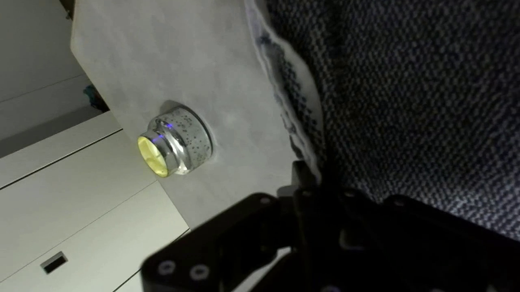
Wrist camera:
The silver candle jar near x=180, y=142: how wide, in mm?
My estimate is 89 mm.

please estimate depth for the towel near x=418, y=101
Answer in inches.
Estimated at 6.0 in.

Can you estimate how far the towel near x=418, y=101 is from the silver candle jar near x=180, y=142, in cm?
About 26.1 cm.

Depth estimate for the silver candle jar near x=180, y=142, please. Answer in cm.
34.8 cm, roughly.

